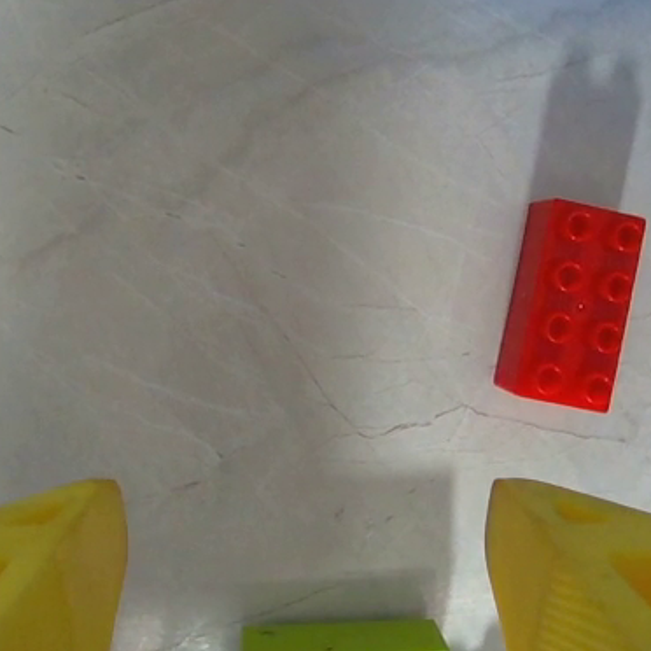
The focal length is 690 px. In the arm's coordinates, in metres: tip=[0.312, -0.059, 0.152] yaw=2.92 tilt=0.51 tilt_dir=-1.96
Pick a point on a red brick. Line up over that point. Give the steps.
Red brick: pixel (571, 305)
Going straight down, the gripper lands at: (264, 386)
Error right in the picture: about 0.094 m
Error up in the picture: about 0.026 m
Picture right, in the arm's axes = (cos(yaw), sin(yaw)) = (cos(2.92), sin(2.92)) = (-0.976, 0.220)
Picture up, in the arm's axes = (-sin(yaw), cos(yaw)) = (-0.220, -0.976)
Move = error right * picture right + error up * picture up = 0.094 * (-0.976, 0.220) + 0.026 * (-0.220, -0.976) = (-0.097, -0.005) m
New position = tip + move = (0.312, -0.059) + (-0.097, -0.005) = (0.215, -0.064) m
Distance to move = sqrt((-0.097)^2 + (-0.005)^2) = 0.097 m
Lined up to begin with (within 0.02 m)? 0.097 >= 0.02, so no
